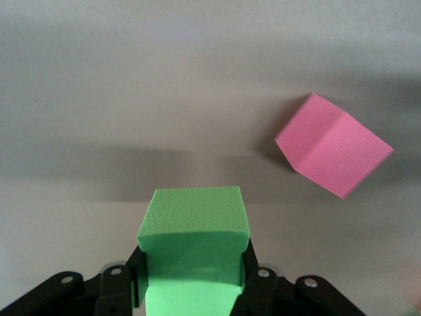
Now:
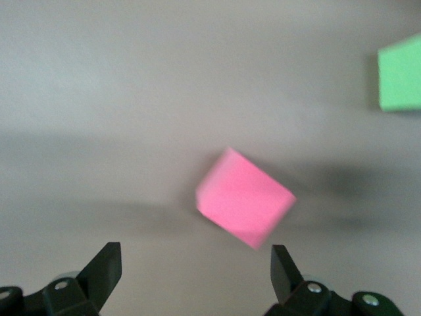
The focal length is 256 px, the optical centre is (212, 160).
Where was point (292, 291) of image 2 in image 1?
on the gripper
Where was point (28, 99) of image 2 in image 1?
[88, 53]
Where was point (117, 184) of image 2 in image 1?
[194, 139]
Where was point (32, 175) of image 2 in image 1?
[107, 136]
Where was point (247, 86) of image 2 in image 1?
[343, 18]
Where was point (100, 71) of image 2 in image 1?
[167, 10]
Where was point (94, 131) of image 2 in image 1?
[166, 86]
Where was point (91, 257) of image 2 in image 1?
[172, 206]
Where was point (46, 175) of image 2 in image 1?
[121, 135]
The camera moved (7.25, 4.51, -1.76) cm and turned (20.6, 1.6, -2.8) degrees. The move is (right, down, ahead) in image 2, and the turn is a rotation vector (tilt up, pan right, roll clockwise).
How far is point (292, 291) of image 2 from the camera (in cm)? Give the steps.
Same point in image 1: it moves with the camera, so can't triangulate
Depth ~ 11.2 cm
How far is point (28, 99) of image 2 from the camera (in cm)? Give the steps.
Same point in image 1: (88, 53)
Lens distortion: small
Without the rotation = (88, 53) rotated by (-20.6, -1.6, 2.8) degrees = (92, 144)
Disparity in x = 92 - 28 = 64 px
Pixels from centre = 92 - 212 = -120 px
Depth = (focal length * move right - pixels from centre * move ahead) / disparity = (256 * 7.25 - (-120) * (-1.76)) / 64 = (1856 - 211.2) / 64 = 1644.8 / 64 = 25.7 cm
